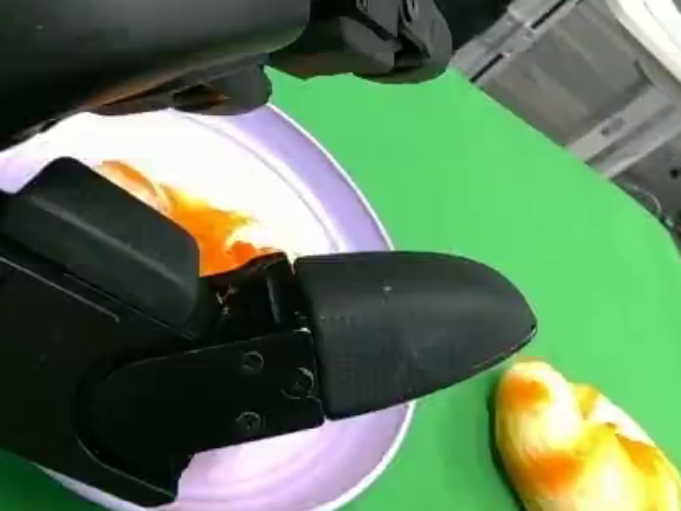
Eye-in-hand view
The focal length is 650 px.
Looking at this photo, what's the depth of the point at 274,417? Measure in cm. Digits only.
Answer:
11.1
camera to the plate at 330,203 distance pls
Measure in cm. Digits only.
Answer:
31.1
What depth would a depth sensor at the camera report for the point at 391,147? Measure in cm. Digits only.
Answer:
41.0
